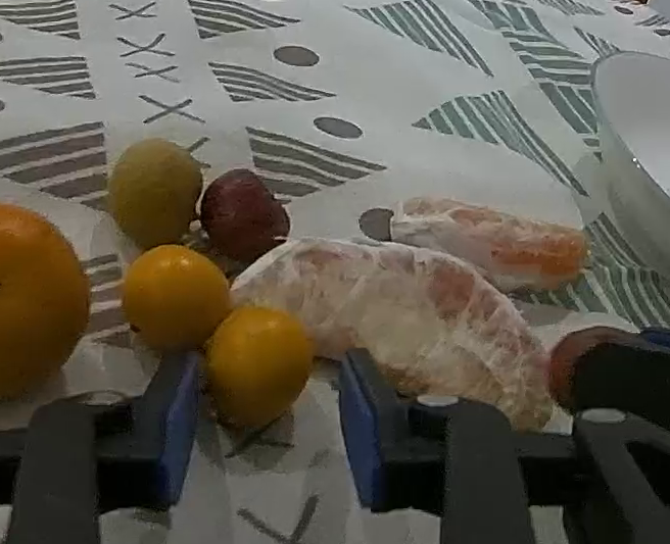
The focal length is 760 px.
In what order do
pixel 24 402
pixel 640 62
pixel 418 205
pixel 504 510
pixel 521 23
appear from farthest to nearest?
pixel 521 23, pixel 640 62, pixel 418 205, pixel 24 402, pixel 504 510

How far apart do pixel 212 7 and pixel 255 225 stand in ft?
0.46

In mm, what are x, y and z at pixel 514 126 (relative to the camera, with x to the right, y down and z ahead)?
(78, -62, 318)

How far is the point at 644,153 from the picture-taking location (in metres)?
0.33

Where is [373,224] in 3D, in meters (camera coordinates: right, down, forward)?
(0.012, -0.015, 0.238)

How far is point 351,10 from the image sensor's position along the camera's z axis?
0.35 meters

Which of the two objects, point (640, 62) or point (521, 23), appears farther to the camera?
point (521, 23)

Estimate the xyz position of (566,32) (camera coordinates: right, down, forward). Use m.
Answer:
(0.144, -0.144, 0.436)

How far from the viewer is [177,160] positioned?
0.20 metres

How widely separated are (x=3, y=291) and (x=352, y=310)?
0.288 ft

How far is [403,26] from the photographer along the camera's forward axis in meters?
0.35

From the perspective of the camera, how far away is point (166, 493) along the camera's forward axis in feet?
0.33

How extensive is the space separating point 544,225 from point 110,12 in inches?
7.15

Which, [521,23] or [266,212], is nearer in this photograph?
[266,212]

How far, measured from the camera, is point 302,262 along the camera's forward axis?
0.19 metres

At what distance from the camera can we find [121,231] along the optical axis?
19.8 centimetres

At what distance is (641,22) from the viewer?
1.700 ft

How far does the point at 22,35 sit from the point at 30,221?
13.5 centimetres

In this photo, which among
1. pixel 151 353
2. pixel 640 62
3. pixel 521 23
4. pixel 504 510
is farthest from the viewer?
pixel 521 23

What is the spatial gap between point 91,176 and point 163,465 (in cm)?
12.7

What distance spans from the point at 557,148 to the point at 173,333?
21.1 centimetres

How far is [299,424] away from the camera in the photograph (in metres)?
0.18

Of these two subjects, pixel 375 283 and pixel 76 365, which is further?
pixel 375 283
